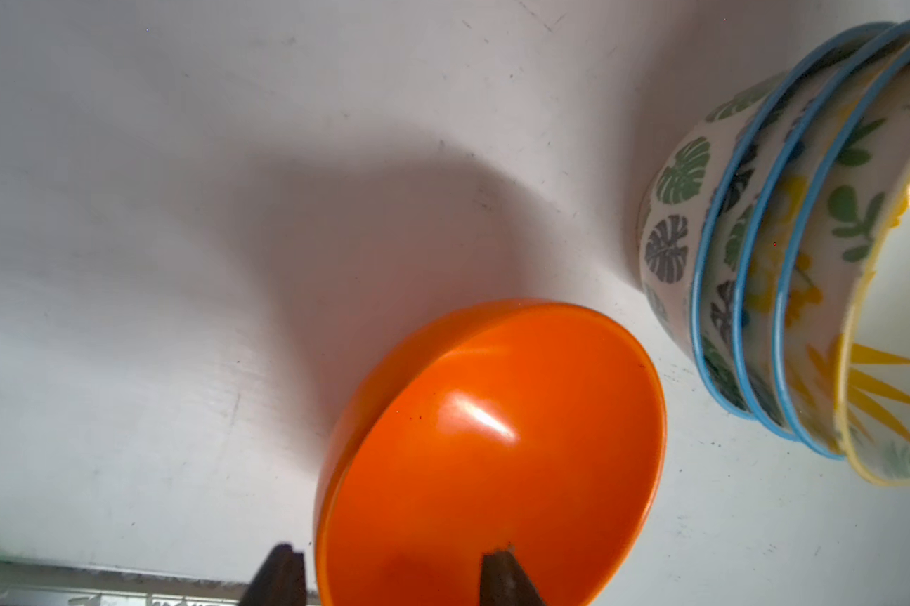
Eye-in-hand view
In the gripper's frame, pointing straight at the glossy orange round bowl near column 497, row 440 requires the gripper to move down.
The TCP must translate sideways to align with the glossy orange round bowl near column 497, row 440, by 36 mm right.
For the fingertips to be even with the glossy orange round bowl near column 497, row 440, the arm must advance 68 mm.
